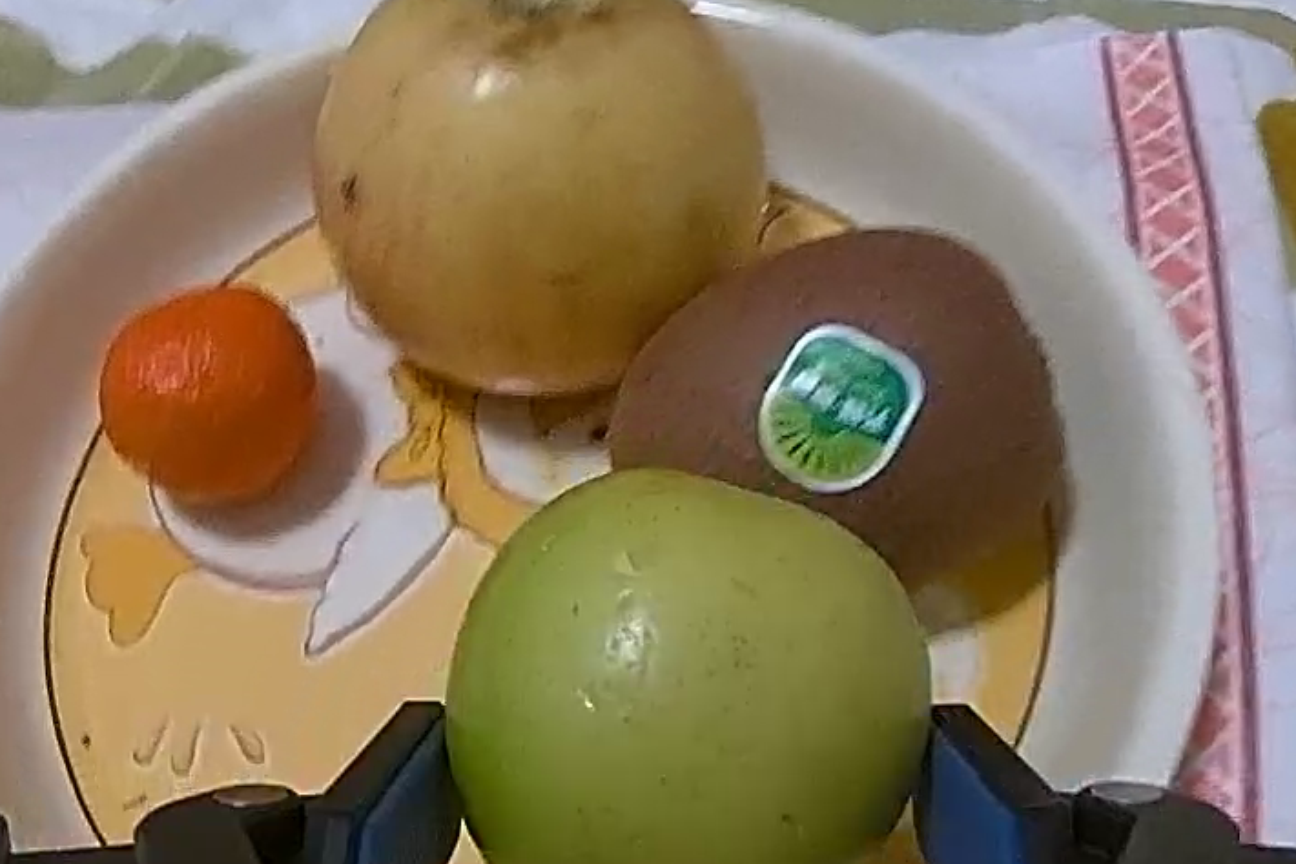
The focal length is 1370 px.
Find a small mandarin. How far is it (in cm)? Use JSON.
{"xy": [208, 396], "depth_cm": 19.7}
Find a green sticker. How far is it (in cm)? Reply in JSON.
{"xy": [843, 401], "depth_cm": 17.3}
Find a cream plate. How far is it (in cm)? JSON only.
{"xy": [4, 456], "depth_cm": 20.6}
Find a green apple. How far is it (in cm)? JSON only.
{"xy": [691, 711], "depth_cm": 11.8}
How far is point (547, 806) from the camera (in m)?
0.121
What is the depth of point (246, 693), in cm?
19.9
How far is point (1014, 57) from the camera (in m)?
0.285
